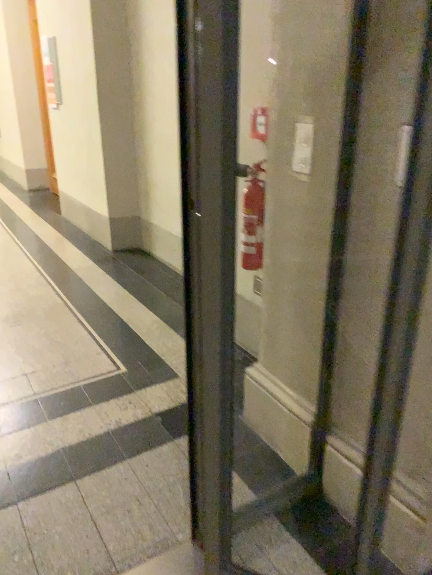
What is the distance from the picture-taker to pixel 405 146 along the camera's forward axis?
1070 millimetres

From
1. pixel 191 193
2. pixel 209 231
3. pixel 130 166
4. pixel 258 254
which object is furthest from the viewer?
pixel 130 166

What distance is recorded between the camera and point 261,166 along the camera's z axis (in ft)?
7.16

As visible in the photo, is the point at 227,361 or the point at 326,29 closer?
the point at 227,361

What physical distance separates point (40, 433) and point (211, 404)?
44.7 inches

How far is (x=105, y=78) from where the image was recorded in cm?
397

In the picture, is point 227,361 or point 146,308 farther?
point 146,308

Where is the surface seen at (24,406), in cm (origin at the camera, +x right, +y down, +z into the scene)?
(-86, 57, 216)

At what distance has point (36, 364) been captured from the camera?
2510 mm

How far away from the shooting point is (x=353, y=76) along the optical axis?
127cm

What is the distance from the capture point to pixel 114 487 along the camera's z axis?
5.62 ft

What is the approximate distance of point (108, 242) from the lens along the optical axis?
446cm

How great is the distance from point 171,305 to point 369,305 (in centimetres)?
199

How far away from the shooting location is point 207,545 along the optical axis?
1.48 meters

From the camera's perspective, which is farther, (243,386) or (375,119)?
(243,386)

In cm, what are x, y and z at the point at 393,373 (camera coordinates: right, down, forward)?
(34, 17, 90)

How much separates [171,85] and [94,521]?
2.87 metres

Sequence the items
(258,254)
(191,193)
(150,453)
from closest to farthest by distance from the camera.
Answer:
(191,193), (150,453), (258,254)

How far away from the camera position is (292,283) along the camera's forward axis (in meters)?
1.67

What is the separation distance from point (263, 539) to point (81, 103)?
404 centimetres

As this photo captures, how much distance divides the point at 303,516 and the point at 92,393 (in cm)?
114

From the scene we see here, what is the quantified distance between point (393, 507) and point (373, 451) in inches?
18.4

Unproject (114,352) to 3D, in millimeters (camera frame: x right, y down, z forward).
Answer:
(-552, 394, 2633)
